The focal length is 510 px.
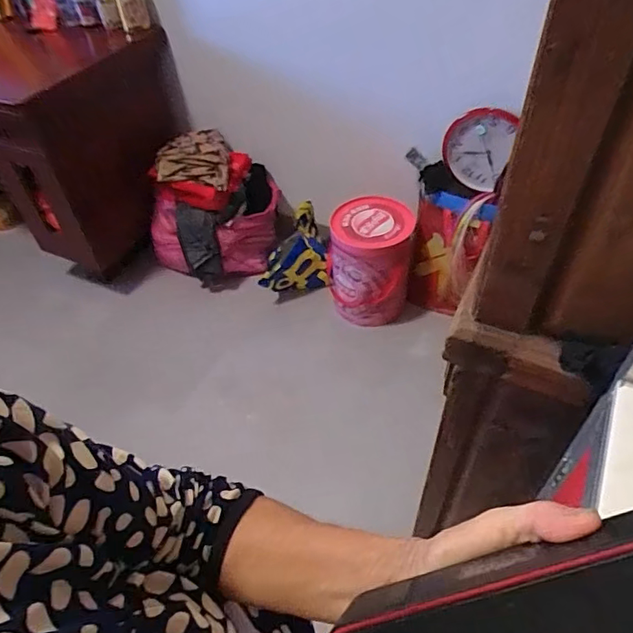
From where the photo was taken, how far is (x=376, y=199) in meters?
1.670

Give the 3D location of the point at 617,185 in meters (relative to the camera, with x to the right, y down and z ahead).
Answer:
(0.219, -0.095, 0.370)

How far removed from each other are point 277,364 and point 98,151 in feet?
3.134

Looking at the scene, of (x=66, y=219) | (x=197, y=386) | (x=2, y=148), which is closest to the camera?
(x=2, y=148)

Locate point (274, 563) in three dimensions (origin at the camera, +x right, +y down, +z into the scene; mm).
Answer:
(-27, 157, 325)

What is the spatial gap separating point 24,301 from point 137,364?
563mm

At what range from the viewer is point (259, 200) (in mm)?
1777

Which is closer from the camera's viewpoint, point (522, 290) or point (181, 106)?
point (522, 290)

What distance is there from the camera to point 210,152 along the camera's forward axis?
1.694 metres

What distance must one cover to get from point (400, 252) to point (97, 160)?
1060mm

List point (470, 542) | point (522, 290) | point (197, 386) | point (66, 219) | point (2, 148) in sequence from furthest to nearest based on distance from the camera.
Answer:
point (197, 386) → point (66, 219) → point (2, 148) → point (522, 290) → point (470, 542)

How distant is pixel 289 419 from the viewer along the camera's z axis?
1851 millimetres

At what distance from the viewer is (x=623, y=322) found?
1.482 feet

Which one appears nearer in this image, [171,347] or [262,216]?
[262,216]

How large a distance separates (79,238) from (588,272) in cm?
173.8

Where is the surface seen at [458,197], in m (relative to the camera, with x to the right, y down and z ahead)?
(0.409, -0.342, 1.466)

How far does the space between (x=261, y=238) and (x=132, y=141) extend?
0.534 meters

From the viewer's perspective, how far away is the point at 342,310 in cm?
175.7

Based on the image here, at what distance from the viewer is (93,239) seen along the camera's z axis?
1.942 m

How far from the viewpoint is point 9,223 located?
2.257 metres

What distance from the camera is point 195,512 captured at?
0.351 m

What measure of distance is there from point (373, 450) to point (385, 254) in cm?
62.5
